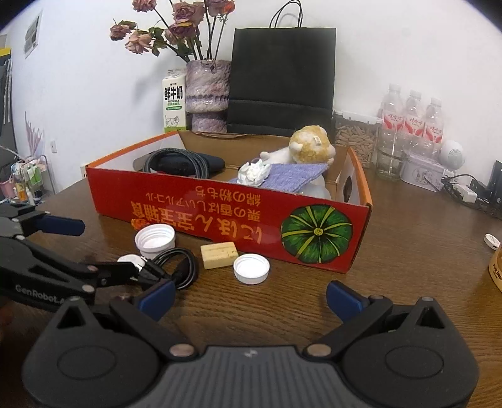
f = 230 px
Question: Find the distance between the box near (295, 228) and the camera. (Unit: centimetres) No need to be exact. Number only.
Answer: 19

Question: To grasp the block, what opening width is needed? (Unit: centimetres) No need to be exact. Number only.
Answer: 3

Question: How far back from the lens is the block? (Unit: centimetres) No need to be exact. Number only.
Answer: 20

